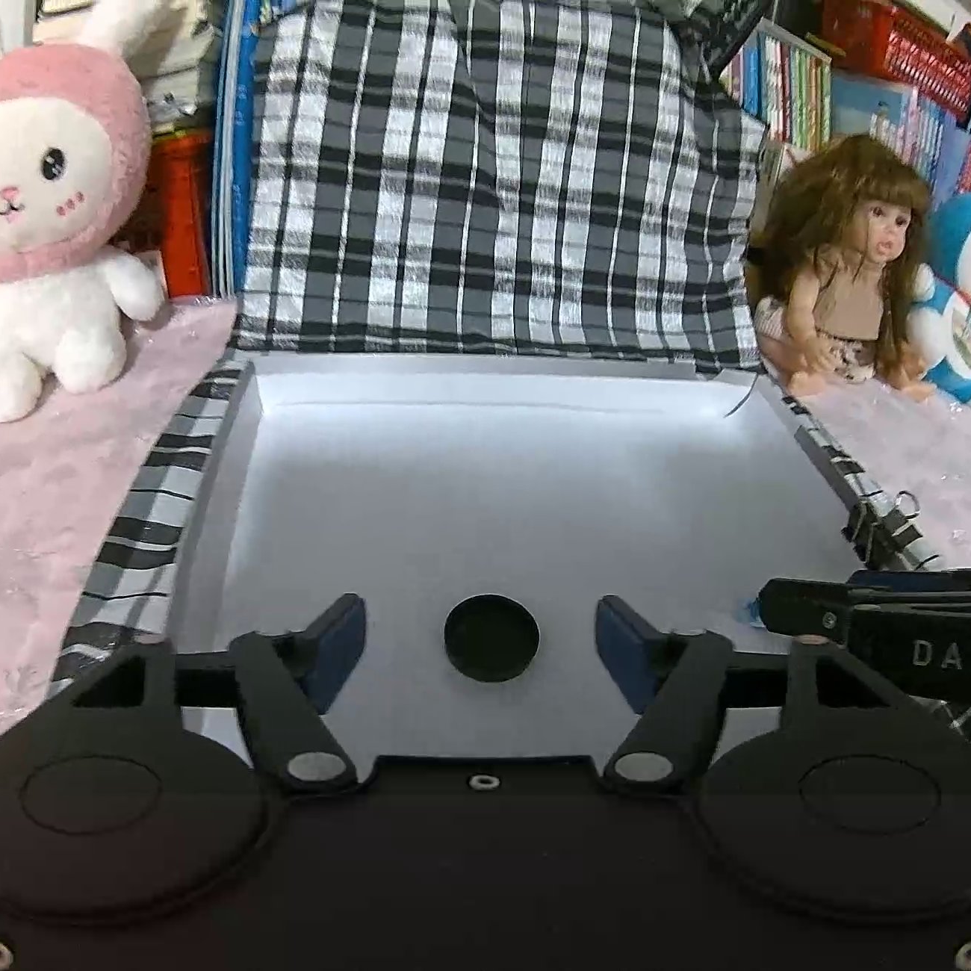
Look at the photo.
- Not the length, the width: how wide is the matte black round cap?
- It's about 3.5 centimetres across.
- Along the viewing direction, how far away is the matte black round cap?
- The depth is 19.5 centimetres.
